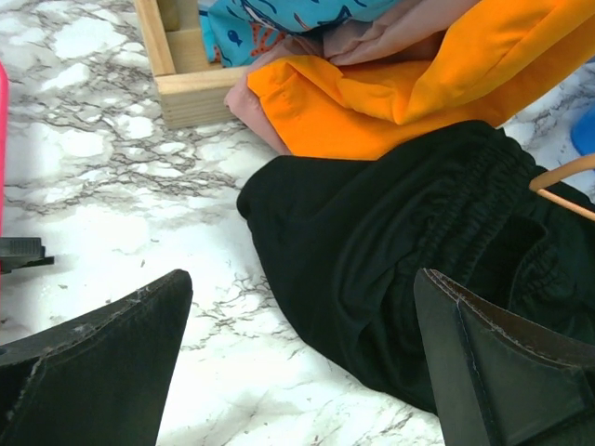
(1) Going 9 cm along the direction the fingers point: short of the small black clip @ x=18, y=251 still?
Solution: no
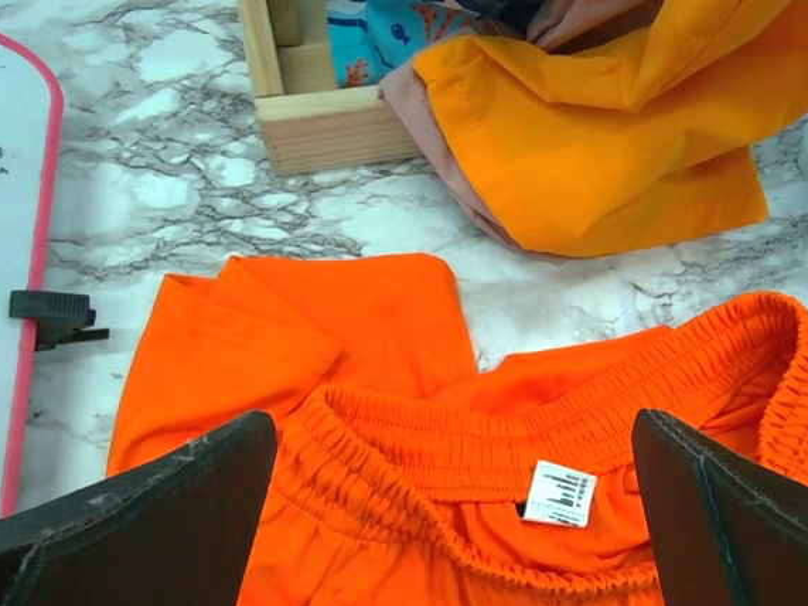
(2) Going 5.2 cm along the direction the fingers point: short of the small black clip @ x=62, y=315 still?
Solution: yes
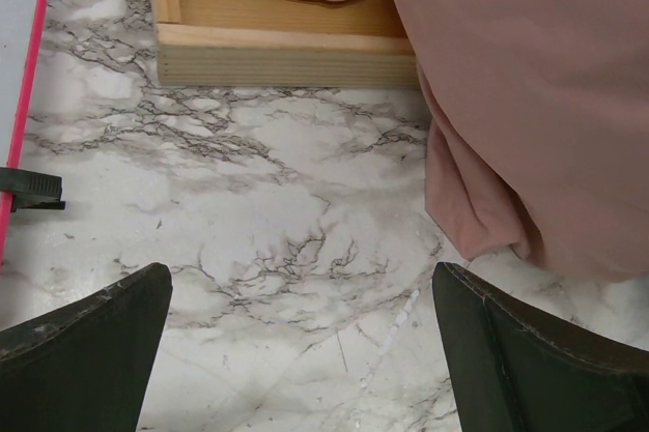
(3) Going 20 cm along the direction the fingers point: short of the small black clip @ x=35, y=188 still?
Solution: no
